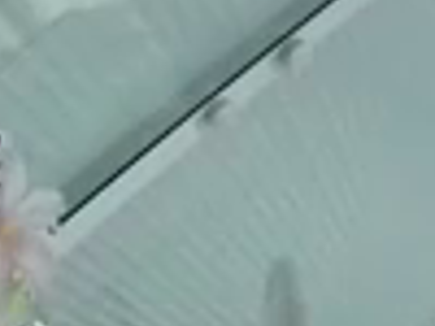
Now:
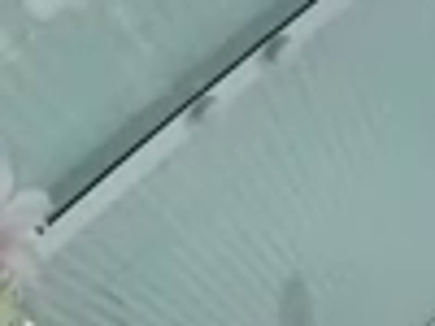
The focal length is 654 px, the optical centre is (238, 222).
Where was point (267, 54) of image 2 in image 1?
[279, 57]
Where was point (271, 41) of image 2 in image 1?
[283, 44]
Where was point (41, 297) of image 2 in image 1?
[51, 299]
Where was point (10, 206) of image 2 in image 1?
[23, 205]
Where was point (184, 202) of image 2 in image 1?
[194, 205]
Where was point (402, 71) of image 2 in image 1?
[412, 77]
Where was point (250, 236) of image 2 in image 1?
[258, 240]
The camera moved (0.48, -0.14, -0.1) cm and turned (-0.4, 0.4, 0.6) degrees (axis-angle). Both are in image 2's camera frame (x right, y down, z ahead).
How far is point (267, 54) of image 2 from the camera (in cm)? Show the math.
In image 1: (279, 57)
Lens distortion: small
Corrected for the turn = (279, 57) rotated by (0.4, -0.4, -0.6) degrees = (273, 52)
Disparity in x = 273 - 267 = 6 px, too small to triangulate
Estimated depth: about 63.7 cm
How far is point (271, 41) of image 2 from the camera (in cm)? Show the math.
In image 1: (283, 44)
Lens distortion: too large to triangulate
Estimated depth: about 63.3 cm
